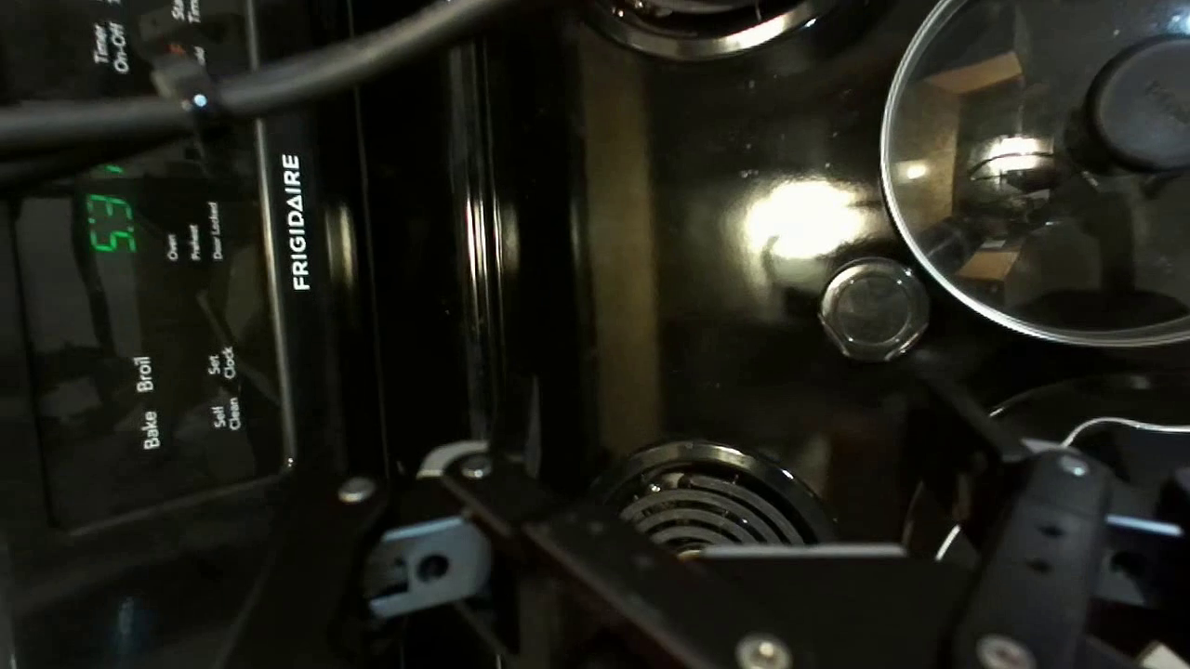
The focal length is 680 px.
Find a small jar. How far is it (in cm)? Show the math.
Position in the image: (874, 310)
Edges: (837, 347), (912, 272)
Size in pixels = sqrt((912 - 837)**2 + (347 - 272)**2) = 106 px
True size ~ 4.3 cm
Depth = focal length * true size / size in pixels = 680 * 4.3 / 106 = 27.6 cm
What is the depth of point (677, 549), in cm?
44.1
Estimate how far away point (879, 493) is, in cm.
40.4
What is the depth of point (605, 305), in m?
0.455
